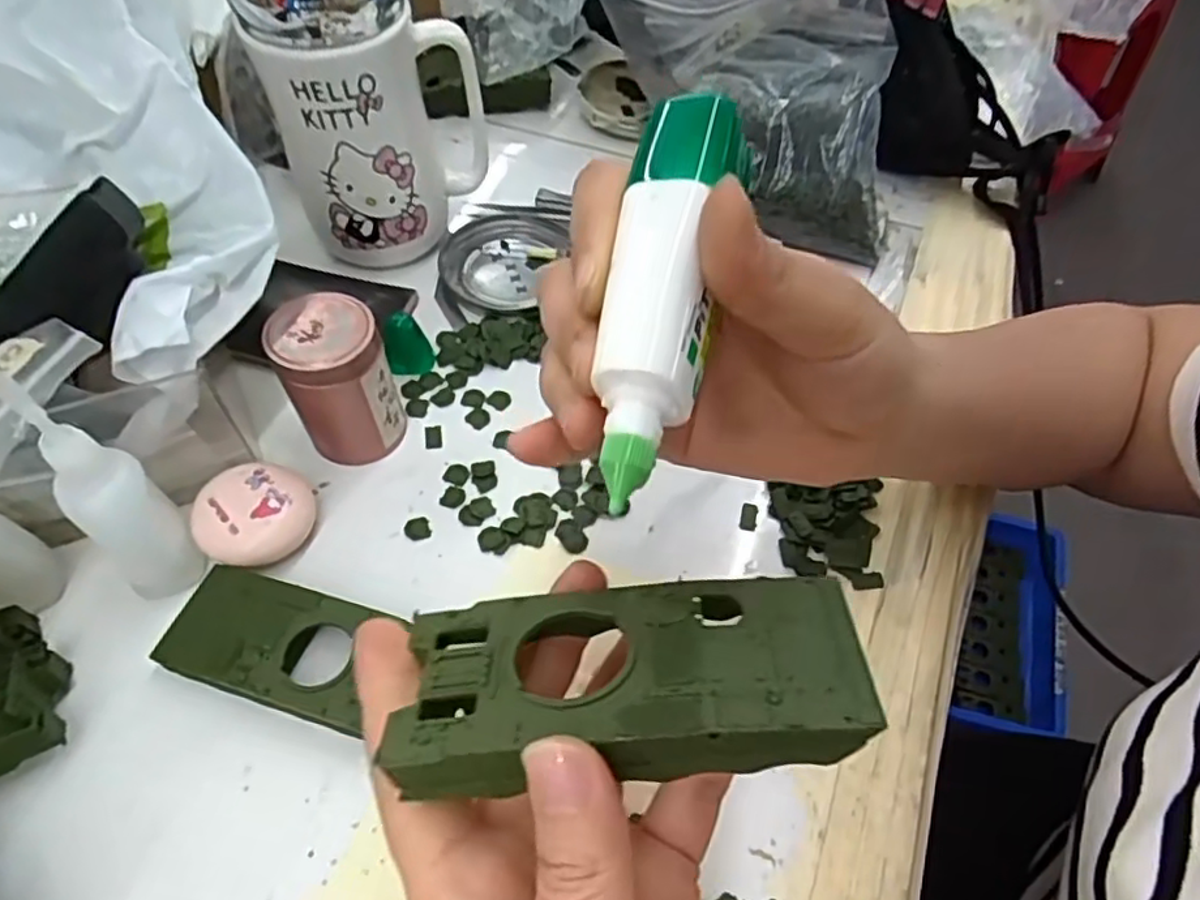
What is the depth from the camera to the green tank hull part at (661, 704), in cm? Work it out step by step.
Opposite edges: (375, 756), (883, 707)
Physical size across the line of sight ≈ 11.6 cm
Apparent size = √((883 - 375)² + (756 - 707)²) = 510 px
Focal length ≈ 740 px
Depth = focal length · physical size / apparent size = 740 · 11.6 / 510 = 16.8 cm
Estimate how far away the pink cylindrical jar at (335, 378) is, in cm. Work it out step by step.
Opposite edges: (299, 296), (377, 462)
Physical size across the line of sight ≈ 8.2 cm
Apparent size = √((377 - 299)² + (462 - 296)²) = 183 px
Depth = focal length · physical size / apparent size = 740 · 8.2 / 183 = 33.2 cm
